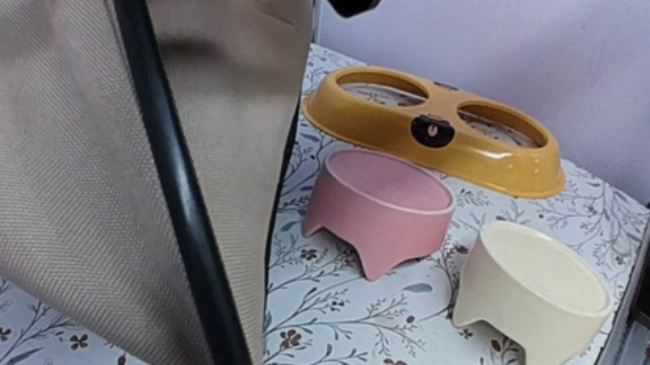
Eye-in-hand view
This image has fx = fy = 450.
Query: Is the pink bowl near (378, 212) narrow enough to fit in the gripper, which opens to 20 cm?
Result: Yes
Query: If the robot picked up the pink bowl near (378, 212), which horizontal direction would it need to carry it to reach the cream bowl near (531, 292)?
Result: right
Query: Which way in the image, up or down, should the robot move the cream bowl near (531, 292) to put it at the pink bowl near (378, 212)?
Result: up
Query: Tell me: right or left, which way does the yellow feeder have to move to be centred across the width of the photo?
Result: left
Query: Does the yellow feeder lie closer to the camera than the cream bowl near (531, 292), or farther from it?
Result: farther
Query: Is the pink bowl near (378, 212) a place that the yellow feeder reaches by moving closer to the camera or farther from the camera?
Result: closer
